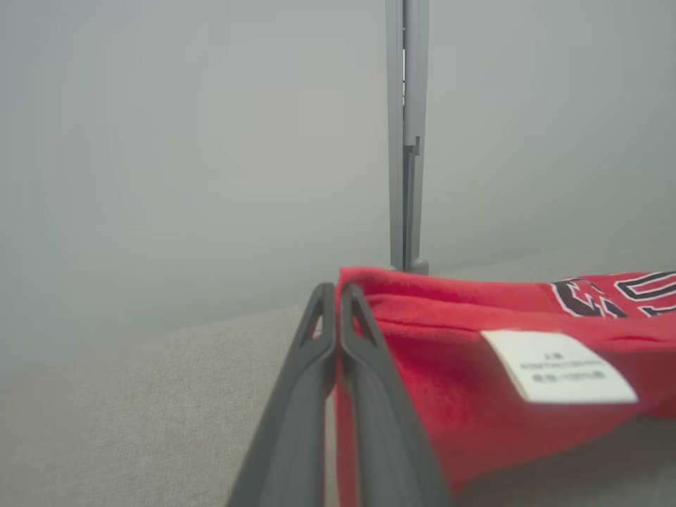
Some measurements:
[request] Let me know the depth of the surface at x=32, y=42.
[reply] 0.460 metres.
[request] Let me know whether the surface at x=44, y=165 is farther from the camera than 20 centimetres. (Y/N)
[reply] Y.
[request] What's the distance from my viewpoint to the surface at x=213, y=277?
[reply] 0.655 metres.
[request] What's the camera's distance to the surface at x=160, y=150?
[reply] 0.552 metres.
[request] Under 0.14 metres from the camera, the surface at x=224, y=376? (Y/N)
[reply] N.
